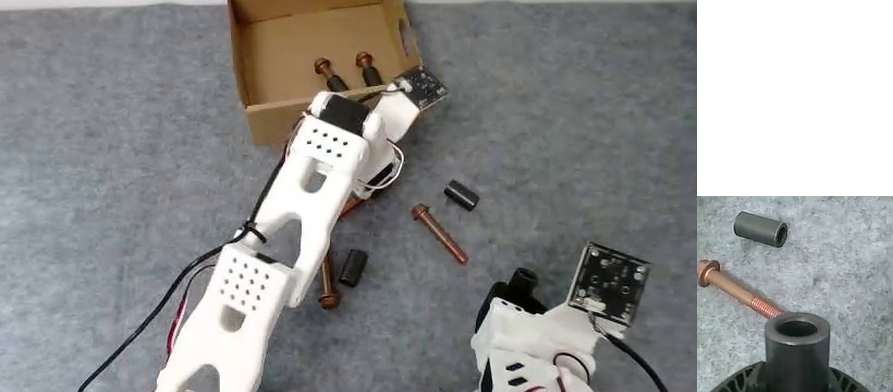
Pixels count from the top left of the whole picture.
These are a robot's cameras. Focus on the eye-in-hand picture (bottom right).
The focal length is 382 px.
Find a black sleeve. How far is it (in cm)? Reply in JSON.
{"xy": [795, 355], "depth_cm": 11.2}
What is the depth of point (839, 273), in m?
0.260
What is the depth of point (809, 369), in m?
0.115
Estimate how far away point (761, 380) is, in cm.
12.2
